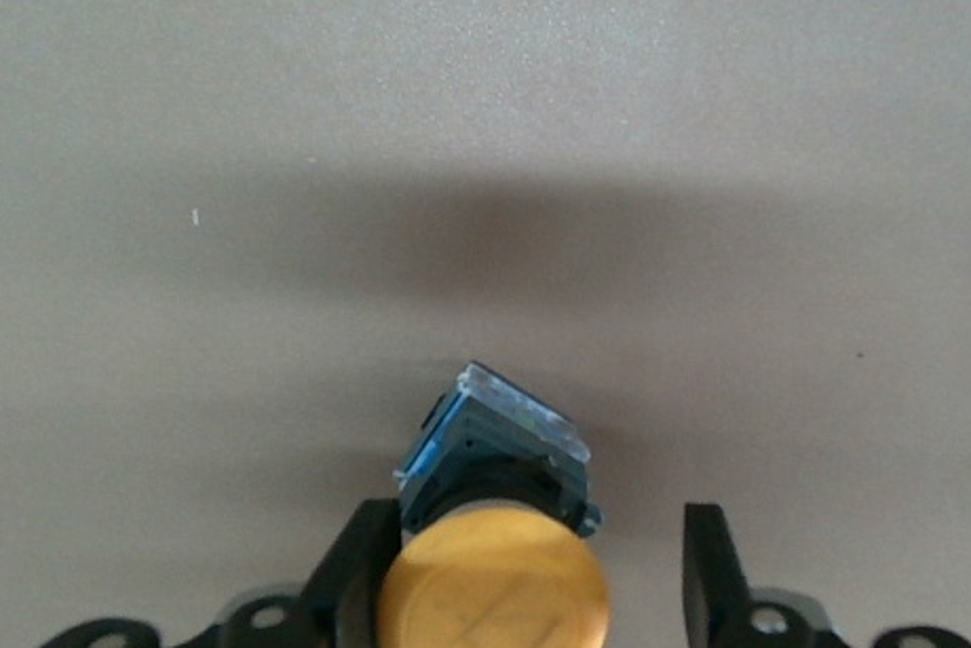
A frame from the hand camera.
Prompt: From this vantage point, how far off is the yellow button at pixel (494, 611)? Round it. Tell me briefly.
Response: Depth: 12 centimeters.

